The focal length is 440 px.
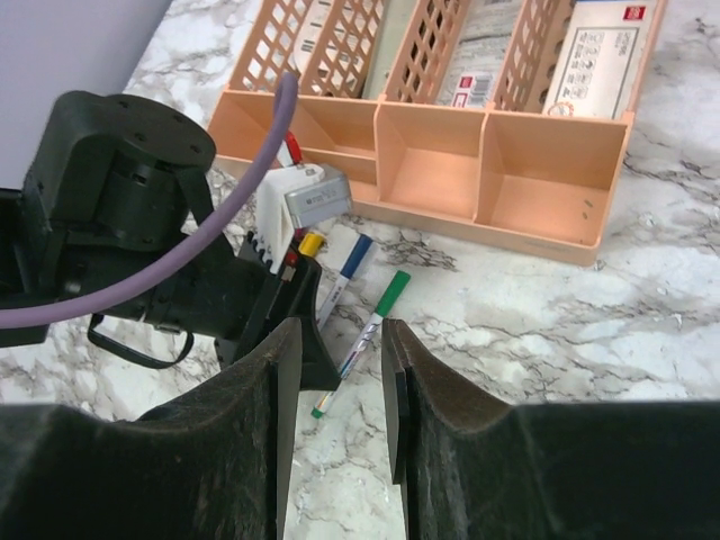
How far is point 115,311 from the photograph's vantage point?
0.821ft

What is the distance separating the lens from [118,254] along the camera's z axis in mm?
236

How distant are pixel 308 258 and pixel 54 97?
526 millimetres

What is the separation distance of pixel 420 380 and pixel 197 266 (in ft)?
0.69

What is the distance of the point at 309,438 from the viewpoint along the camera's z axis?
1.211ft

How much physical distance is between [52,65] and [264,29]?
326 mm

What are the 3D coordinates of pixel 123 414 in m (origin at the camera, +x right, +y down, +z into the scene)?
(-0.250, 0.149, 0.459)

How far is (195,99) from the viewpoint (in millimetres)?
551

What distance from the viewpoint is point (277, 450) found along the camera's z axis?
9.8 centimetres

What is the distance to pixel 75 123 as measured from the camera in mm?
187

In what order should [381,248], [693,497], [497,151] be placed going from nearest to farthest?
1. [693,497]
2. [497,151]
3. [381,248]

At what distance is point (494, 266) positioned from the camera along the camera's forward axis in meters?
0.35

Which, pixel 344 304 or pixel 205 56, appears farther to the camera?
pixel 205 56

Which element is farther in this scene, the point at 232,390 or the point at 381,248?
the point at 381,248

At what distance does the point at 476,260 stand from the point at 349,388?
0.15 m

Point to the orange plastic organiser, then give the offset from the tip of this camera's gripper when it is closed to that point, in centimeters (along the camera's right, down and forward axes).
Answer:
[541,191], offset (14.7, -8.1, 19.5)

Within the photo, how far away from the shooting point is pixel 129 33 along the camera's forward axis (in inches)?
24.89

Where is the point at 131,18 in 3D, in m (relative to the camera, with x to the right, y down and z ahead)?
(-0.331, -0.363, 0.627)
